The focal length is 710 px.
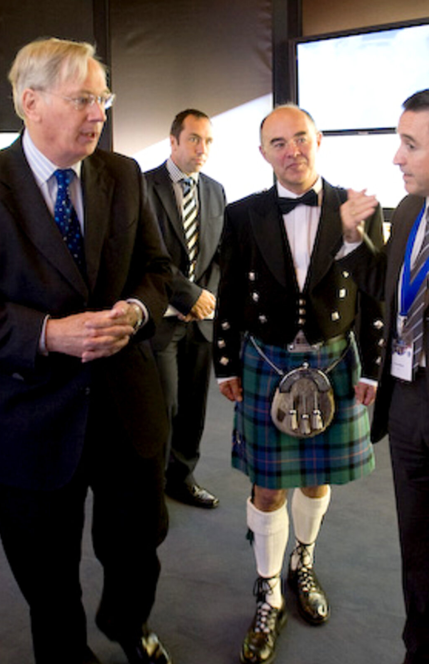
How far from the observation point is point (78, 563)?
200cm

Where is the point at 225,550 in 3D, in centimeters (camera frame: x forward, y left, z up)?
(312, -5, -92)

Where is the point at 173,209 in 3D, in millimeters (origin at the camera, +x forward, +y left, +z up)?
(3319, 191, 575)

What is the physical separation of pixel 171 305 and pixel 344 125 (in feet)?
8.31

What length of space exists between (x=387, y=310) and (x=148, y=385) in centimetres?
70

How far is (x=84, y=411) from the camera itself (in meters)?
1.84

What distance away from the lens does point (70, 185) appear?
184 cm

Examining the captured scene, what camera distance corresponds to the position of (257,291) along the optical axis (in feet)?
7.60

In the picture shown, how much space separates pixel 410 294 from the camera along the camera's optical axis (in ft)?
6.23

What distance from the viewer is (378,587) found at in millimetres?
2772

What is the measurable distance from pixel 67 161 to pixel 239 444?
46.8 inches

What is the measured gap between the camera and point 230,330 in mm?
2462

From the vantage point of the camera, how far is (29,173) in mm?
1763

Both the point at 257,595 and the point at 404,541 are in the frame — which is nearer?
the point at 404,541

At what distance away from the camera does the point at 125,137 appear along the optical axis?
6357 millimetres

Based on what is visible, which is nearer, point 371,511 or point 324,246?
point 324,246

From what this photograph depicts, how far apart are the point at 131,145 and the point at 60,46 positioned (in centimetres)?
481

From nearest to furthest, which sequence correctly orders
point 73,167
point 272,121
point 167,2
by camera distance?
point 73,167, point 272,121, point 167,2

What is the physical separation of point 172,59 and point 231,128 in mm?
801

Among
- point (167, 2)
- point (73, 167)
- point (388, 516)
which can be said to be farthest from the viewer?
point (167, 2)

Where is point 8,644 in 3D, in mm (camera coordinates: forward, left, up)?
(2567, 693, -1049)

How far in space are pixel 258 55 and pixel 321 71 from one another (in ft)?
3.66

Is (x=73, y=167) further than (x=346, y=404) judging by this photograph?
No
